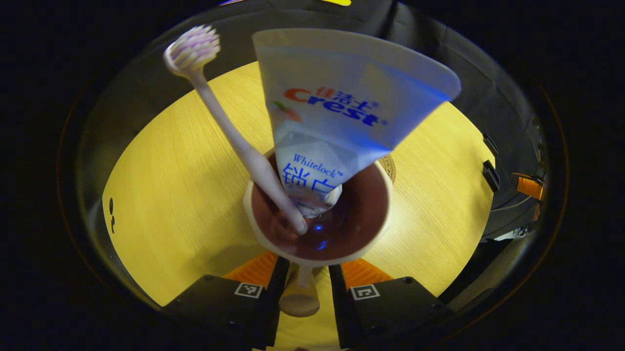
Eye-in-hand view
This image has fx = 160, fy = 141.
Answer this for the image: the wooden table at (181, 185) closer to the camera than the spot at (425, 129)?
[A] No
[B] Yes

B

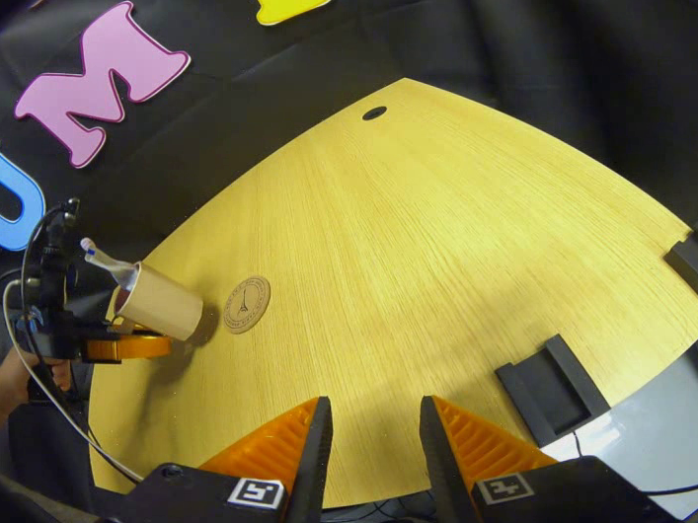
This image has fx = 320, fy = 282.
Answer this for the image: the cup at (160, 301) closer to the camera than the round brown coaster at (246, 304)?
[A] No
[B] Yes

B

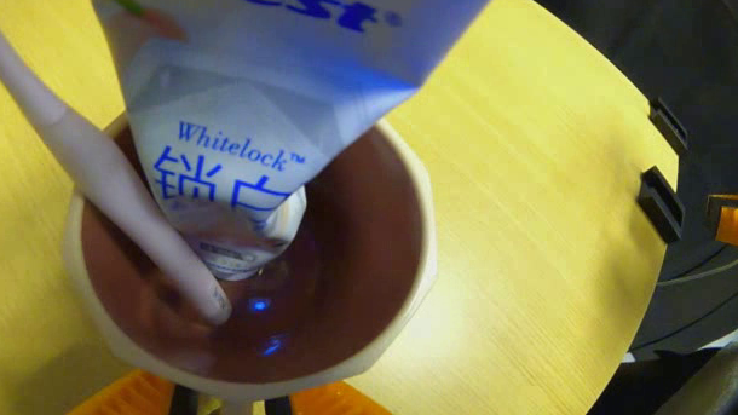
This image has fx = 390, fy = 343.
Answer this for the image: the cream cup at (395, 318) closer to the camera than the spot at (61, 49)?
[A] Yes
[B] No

A

